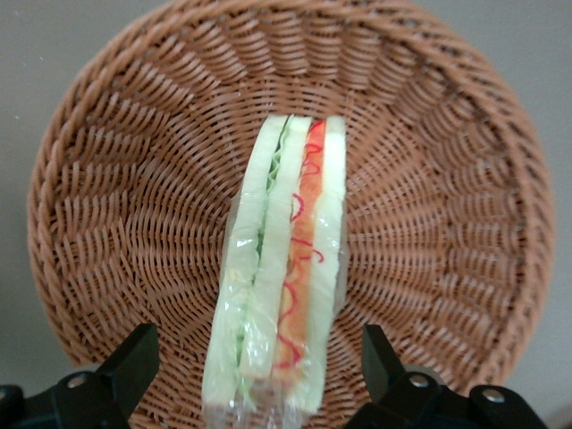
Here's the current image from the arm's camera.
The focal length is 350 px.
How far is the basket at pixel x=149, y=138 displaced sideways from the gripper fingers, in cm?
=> 8 cm to the left
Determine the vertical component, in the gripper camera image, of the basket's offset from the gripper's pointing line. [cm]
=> 9 cm up
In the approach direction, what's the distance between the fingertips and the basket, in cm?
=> approx. 8 cm
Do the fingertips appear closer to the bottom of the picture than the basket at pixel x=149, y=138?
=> yes
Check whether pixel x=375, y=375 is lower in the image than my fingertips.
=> yes
